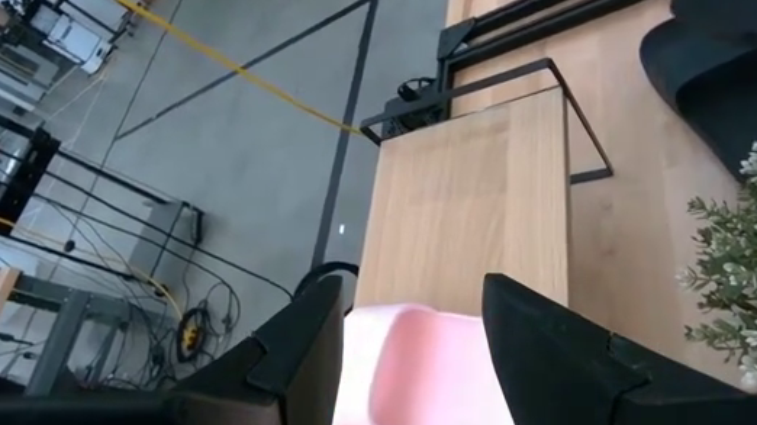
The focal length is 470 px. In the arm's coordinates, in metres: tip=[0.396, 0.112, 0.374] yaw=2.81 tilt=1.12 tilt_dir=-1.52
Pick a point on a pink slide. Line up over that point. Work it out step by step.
Pink slide: pixel (418, 396)
Where the gripper would land: below the picture
Offset right in the picture: about -0.122 m
Offset up in the picture: about 0.037 m
Picture right, in the arm's axes = (cos(yaw), sin(yaw)) = (cos(2.81), sin(2.81)) = (-0.946, 0.326)
Picture up, in the arm's axes = (-sin(yaw), cos(yaw)) = (-0.326, -0.946)
Move = offset right * picture right + offset up * picture up = -0.122 * (-0.946, 0.326) + 0.037 * (-0.326, -0.946) = (0.103, -0.075) m
Target = tip + move = (0.396, 0.112) + (0.103, -0.075) = (0.499, 0.037) m
Length of the move = sqrt(0.103^2 + (-0.075)^2) = 0.127 m
Lined up before moving (within 0.02 m)? 0.127 >= 0.02, so no
